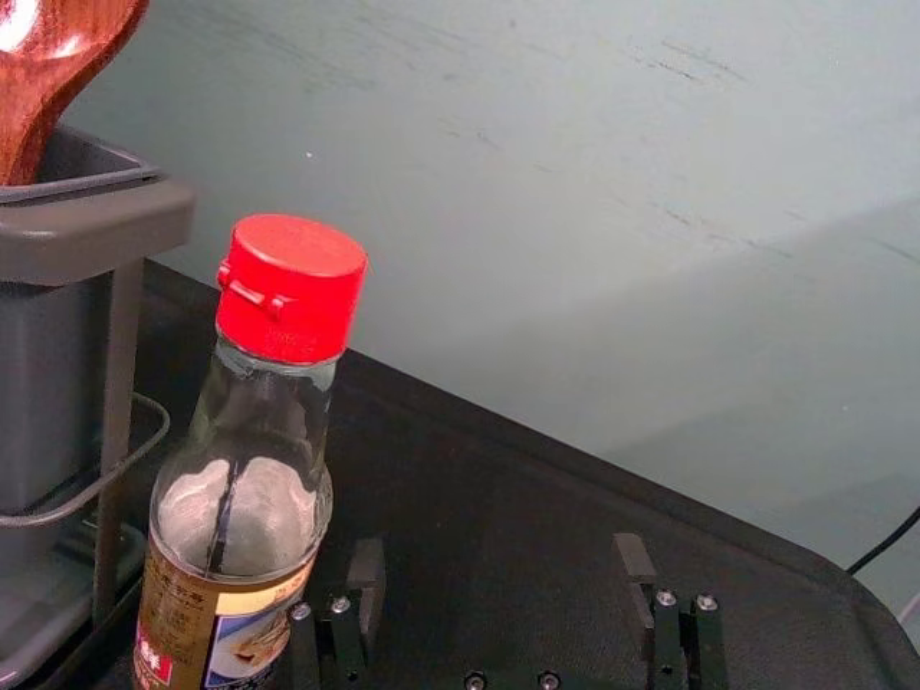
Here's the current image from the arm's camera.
(1) Teleop here, how wide is the red cap so I can set the jaws?
Solution: 2.8 centimetres
(2) please estimate depth for the red cap
Solution: 10.9 centimetres
